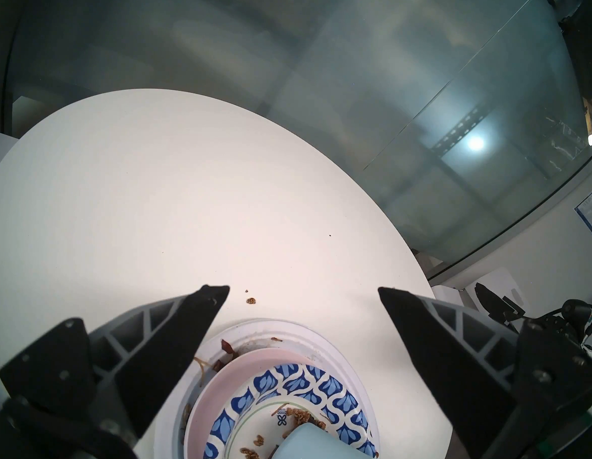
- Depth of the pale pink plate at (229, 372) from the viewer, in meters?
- 0.215m
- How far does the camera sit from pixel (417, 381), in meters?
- 0.393m
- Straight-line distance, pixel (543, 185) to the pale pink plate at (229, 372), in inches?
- 72.9in
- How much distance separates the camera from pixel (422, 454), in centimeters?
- 29.7cm
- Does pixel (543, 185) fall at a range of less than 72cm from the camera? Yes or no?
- No
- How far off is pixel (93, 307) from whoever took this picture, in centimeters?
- 20.8cm
